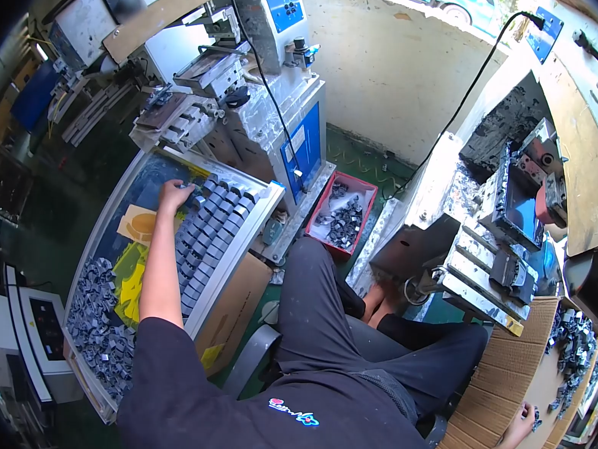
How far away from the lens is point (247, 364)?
18.28 inches

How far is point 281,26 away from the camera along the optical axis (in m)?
0.439

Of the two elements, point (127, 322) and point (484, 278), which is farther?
point (127, 322)

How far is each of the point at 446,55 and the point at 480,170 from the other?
21.47 inches

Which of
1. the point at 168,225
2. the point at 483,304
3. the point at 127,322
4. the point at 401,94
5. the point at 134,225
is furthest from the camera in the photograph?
the point at 401,94

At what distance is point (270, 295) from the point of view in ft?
3.835

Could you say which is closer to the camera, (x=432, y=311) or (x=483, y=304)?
(x=483, y=304)

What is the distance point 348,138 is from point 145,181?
3.815 ft

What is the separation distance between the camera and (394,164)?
129.1 cm

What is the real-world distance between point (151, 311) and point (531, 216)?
70.1 centimetres

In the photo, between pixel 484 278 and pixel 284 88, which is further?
pixel 284 88

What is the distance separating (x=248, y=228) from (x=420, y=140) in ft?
3.394

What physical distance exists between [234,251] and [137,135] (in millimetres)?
359

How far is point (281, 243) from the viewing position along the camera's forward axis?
44.33 inches

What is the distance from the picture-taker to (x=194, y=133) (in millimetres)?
489

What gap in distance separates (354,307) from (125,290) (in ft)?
2.570

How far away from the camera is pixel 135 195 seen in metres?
0.643

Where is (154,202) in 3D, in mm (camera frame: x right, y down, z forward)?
(-452, -70, 631)

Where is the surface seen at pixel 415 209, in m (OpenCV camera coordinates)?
(0.285, -0.038, 0.527)

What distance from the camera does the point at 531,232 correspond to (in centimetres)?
25.3

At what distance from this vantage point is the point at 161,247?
1.308ft

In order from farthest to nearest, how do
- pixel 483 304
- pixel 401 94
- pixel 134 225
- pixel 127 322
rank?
pixel 401 94, pixel 134 225, pixel 127 322, pixel 483 304

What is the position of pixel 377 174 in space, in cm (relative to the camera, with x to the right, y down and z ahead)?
(44.8, -29.3, 127.8)
